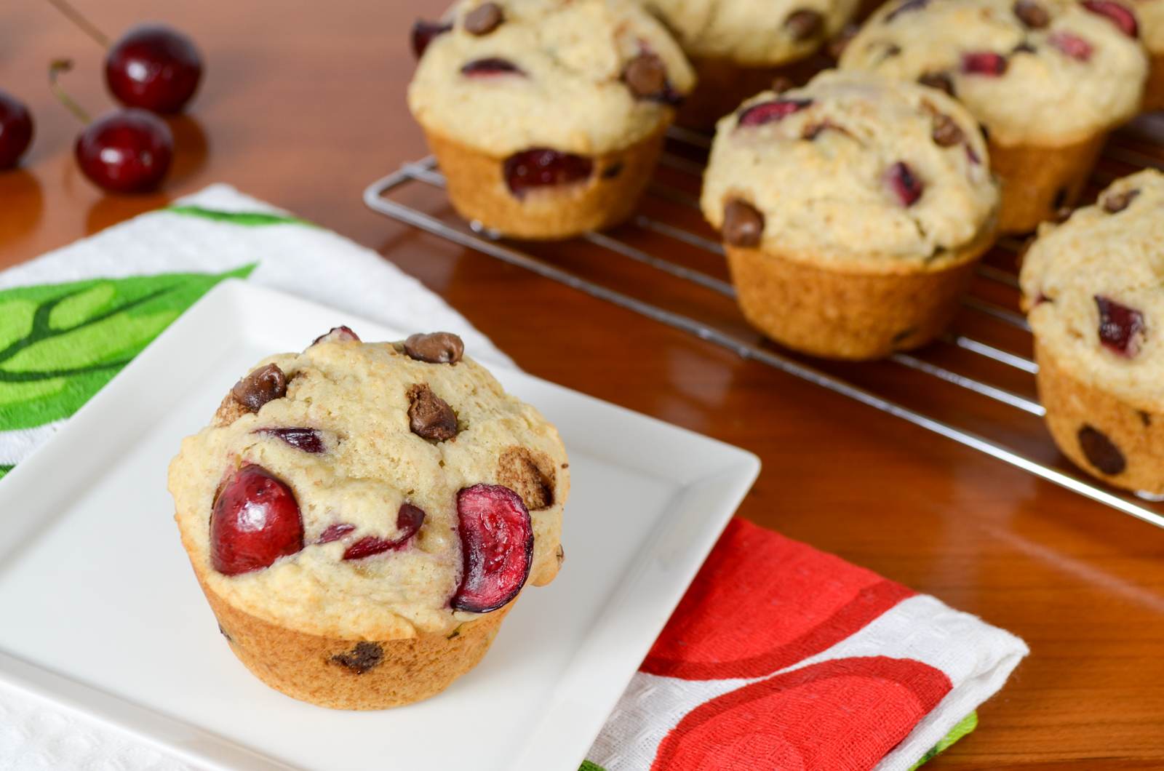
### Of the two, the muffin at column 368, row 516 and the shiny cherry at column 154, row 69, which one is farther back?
the shiny cherry

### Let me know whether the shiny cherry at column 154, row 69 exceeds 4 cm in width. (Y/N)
N

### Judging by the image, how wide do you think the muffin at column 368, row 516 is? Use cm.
~6.6 cm

